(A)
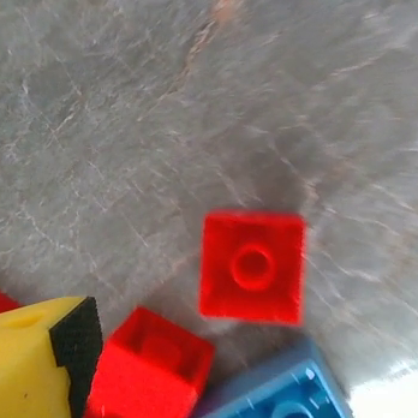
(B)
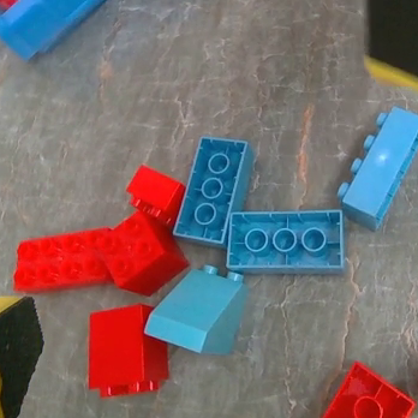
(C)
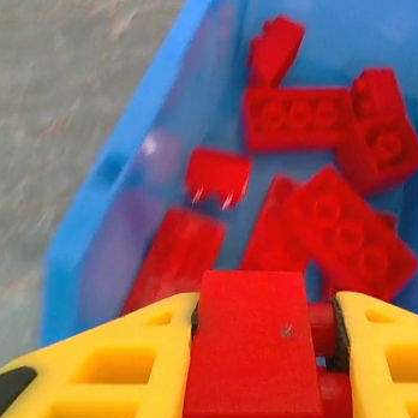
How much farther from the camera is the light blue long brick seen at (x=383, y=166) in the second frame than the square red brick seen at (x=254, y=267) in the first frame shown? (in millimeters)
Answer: 105 mm
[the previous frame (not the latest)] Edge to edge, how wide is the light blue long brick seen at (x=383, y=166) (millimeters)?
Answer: roughly 24 mm
